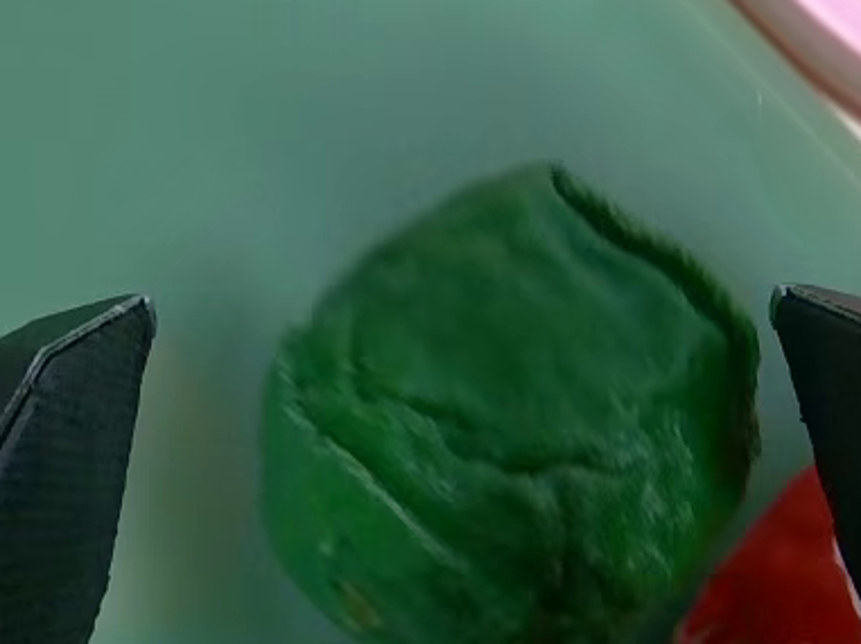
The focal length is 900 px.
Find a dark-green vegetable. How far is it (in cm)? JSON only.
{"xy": [507, 405], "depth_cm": 9.4}
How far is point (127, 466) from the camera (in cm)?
9.4
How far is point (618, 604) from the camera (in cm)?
9.1
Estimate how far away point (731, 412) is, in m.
0.10
